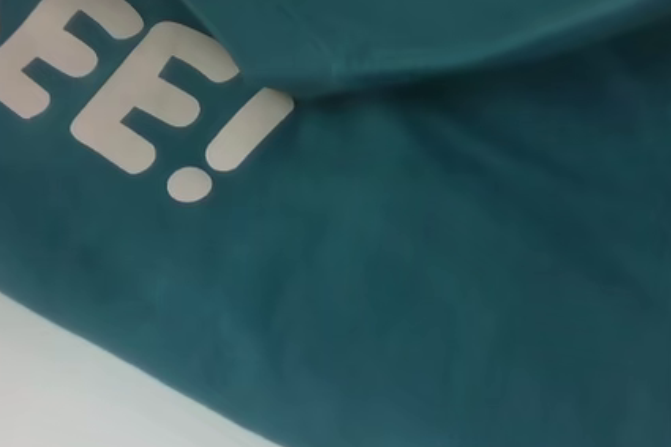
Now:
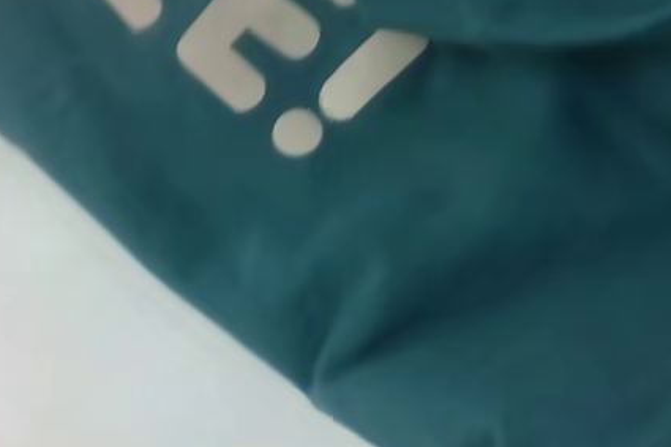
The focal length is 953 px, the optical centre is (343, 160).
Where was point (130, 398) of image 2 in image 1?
out of view
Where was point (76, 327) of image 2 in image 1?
out of view
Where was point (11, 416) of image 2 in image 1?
out of view
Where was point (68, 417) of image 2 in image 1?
out of view
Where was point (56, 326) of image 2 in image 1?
out of view
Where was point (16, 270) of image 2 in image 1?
out of view
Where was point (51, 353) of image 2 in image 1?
out of view
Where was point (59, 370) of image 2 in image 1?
out of view
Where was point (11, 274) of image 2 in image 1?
out of view
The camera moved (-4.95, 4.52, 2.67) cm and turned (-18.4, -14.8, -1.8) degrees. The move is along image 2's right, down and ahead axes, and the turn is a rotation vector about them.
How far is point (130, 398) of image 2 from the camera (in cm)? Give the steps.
In image 1: out of view, so can't triangulate
Depth ≈ 27.5 cm
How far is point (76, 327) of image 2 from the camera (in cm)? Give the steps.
In image 1: out of view, so can't triangulate
Depth ≈ 28.3 cm
